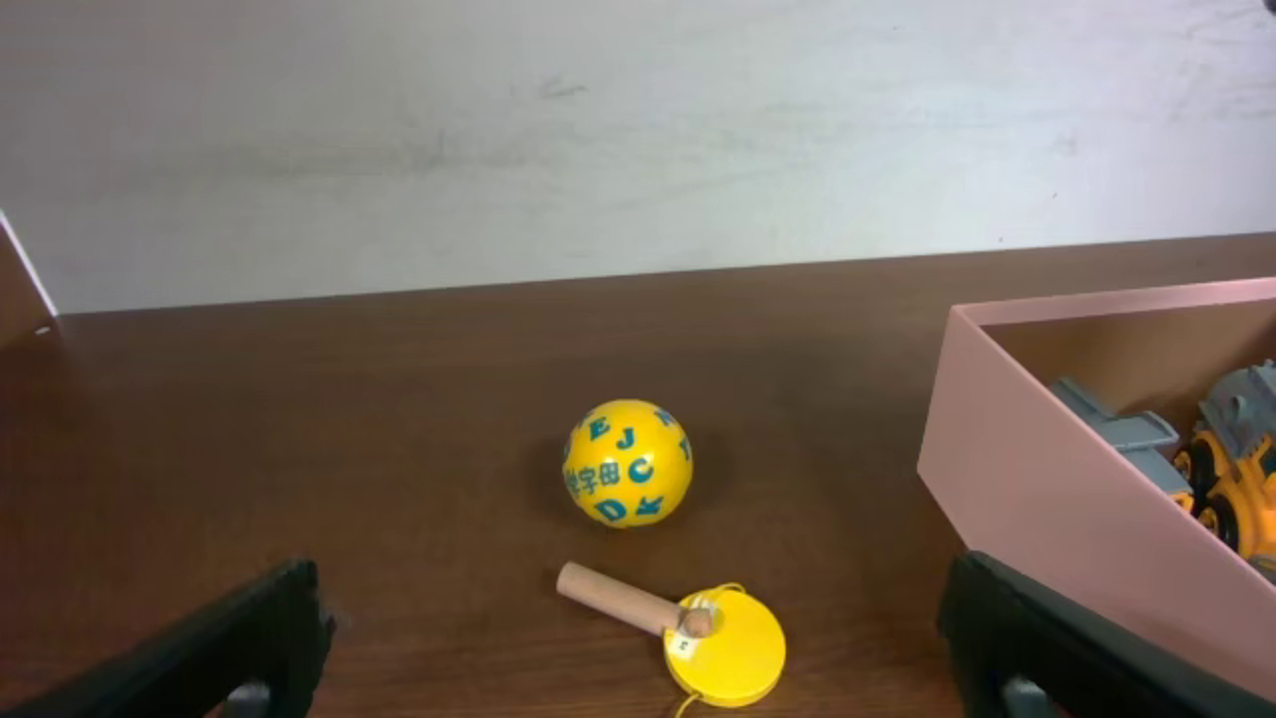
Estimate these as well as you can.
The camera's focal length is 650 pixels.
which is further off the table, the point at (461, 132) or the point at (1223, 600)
the point at (461, 132)

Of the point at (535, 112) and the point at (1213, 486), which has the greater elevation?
the point at (535, 112)

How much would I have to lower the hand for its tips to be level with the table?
0.170 m

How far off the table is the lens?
0.247 m

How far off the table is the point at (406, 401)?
0.000 m

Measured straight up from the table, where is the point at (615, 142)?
0.124 m

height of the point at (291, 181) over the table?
0.110 m

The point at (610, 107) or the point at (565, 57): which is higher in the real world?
the point at (565, 57)

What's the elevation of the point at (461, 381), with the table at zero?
0.000 m

